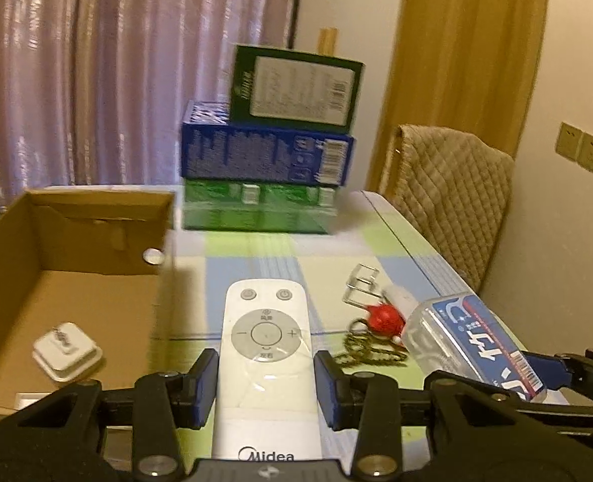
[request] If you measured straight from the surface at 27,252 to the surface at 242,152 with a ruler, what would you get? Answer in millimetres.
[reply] approx 356 mm
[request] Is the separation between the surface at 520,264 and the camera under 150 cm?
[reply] Yes.
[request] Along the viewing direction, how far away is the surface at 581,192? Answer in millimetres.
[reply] About 790 mm.
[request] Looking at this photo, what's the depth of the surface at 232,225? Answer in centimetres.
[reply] I'd say 64.3 cm.
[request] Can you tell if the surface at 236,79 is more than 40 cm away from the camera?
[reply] Yes.
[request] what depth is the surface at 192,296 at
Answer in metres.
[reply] 0.487 m, roughly.
